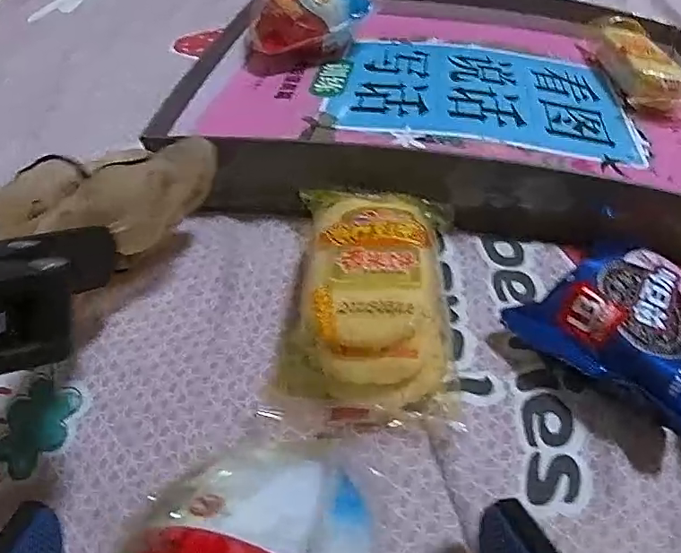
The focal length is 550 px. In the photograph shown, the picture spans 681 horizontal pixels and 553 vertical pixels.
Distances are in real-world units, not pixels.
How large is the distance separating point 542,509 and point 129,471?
0.113m

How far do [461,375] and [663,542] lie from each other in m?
0.078

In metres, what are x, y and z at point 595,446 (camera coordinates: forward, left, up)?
(0.140, -0.074, -0.046)

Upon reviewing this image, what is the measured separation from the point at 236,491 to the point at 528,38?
35.7 centimetres

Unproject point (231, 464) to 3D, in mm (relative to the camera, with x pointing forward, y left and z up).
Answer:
(101, 21, -36)

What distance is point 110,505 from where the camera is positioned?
0.130 meters

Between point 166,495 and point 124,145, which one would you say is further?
point 124,145

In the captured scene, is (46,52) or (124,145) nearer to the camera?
(124,145)

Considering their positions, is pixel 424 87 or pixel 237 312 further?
pixel 424 87

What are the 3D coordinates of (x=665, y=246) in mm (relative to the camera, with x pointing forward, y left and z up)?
(198, -134, 16)

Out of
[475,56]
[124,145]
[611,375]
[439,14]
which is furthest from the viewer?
[439,14]

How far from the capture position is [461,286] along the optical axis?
195 mm

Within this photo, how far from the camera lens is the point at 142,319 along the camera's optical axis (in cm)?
18.2

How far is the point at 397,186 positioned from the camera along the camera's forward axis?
0.689 feet

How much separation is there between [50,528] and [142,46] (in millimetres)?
349

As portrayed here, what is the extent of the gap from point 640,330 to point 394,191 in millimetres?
105

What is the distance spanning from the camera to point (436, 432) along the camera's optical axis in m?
0.147

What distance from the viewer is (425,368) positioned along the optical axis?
0.474 ft

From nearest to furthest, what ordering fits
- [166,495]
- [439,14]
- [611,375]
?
[166,495] < [611,375] < [439,14]

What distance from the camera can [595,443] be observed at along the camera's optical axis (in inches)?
5.55

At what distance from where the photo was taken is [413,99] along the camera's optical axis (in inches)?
11.05

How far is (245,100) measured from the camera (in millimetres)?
286

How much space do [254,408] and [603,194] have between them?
14.9cm
